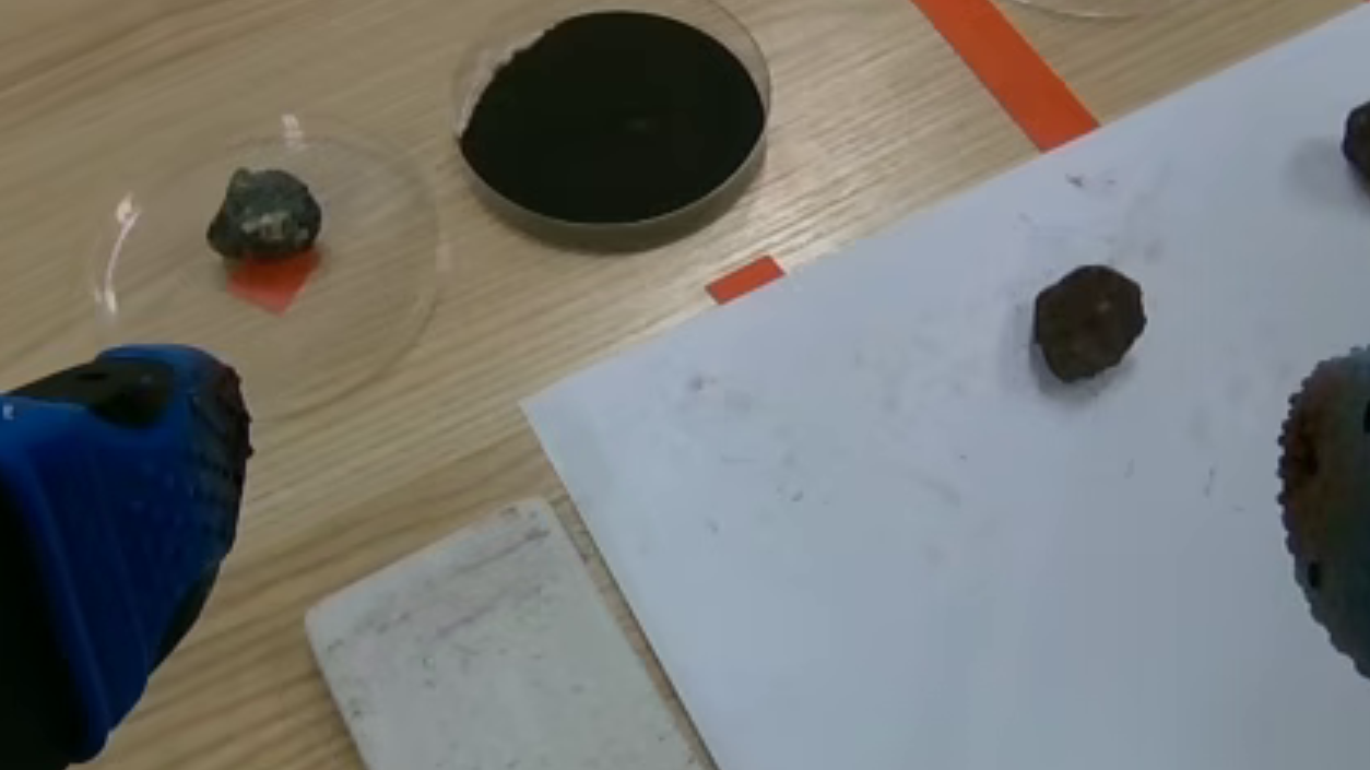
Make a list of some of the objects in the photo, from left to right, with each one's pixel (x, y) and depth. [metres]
dark brown rock: [263, 214], 0.338 m
clear petri dish: [309, 332], 0.335 m
black powder: [601, 116], 0.361 m
dark brown rock: [1083, 326], 0.308 m

